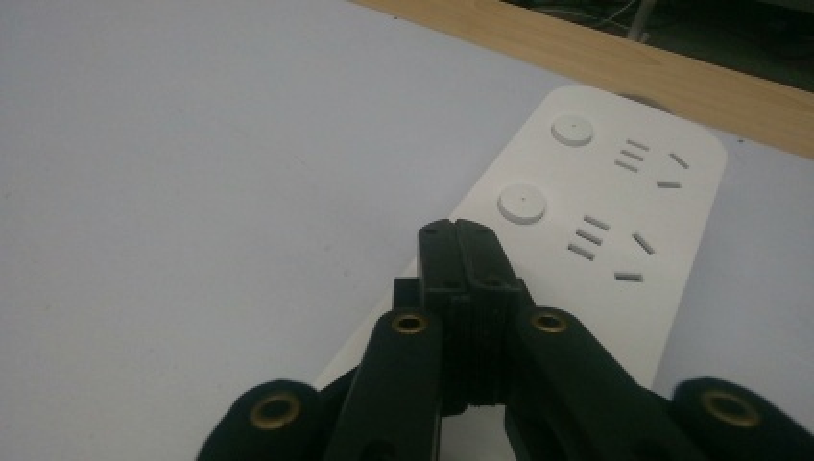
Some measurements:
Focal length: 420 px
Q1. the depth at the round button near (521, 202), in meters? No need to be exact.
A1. 0.13 m

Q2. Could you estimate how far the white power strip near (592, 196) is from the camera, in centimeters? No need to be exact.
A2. 13 cm

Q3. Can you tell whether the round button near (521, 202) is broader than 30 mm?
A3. No

